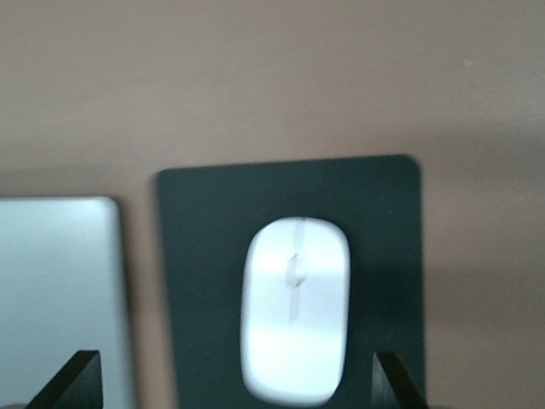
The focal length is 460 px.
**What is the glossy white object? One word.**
Mouse

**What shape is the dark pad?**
It is a rectangle with rounded corners.

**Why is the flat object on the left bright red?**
It's silver, not red.

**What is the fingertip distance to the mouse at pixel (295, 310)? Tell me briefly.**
Something like 0.111 m.

